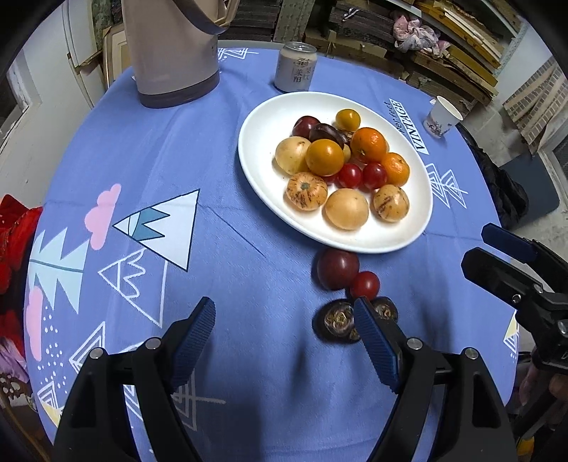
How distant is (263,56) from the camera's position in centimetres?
35.6

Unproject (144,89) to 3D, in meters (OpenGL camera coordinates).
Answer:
(-0.231, 0.250, -0.237)

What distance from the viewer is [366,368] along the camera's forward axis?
0.613 feet

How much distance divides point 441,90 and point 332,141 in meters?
1.446

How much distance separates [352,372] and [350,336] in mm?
48

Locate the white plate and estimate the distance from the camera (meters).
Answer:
(265, 123), 0.249 meters

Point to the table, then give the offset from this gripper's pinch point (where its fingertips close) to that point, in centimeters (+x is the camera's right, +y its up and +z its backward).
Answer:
[227,199], offset (-6.1, 8.0, -9.6)

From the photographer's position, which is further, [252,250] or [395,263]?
[395,263]

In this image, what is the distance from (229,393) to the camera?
0.161 m

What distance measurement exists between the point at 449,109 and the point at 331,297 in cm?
48.0

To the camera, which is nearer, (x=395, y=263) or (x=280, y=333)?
(x=280, y=333)

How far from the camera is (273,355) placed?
180mm

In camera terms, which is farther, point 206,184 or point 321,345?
point 206,184

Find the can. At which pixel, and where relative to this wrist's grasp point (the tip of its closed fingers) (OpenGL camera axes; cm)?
(295, 68), offset (1.7, 31.2, -13.6)

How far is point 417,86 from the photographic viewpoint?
2.943 feet

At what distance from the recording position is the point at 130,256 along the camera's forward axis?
188mm

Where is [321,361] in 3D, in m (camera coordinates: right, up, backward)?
(0.035, -0.113, -0.185)

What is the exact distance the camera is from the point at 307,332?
193 mm

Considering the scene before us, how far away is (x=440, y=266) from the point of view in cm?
24.4

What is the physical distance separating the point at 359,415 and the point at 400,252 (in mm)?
195
